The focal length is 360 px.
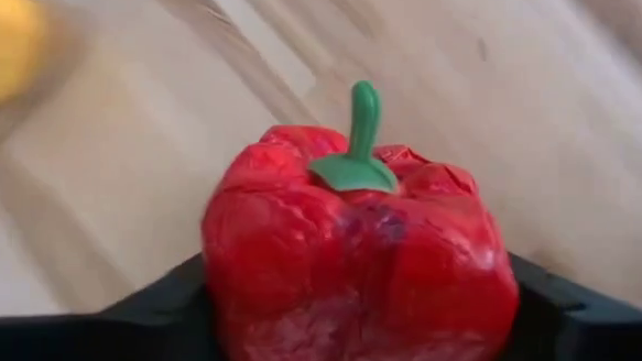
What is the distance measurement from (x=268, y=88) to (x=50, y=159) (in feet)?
0.30

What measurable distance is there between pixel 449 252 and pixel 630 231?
9.8 centimetres

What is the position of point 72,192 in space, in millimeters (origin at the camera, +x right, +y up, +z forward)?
(-96, -4, 136)

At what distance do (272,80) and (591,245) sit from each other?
12.2 centimetres

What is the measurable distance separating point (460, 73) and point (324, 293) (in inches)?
3.60

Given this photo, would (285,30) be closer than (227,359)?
No

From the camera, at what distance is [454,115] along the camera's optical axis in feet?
0.40

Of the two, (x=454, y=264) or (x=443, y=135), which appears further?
(x=443, y=135)

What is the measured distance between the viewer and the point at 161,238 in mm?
133

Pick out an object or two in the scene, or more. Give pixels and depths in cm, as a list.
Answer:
- red pepper [361,260]: 6.5 cm

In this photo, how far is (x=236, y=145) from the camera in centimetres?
12.9

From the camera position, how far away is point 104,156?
5.27 inches

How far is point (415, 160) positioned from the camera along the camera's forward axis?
8.4 centimetres

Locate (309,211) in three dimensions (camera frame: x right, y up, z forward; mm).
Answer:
(-2, -6, 65)

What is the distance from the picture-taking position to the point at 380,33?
12.2cm

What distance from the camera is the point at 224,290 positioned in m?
0.07

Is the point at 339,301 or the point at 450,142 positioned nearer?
the point at 339,301

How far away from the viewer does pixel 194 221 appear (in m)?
0.13
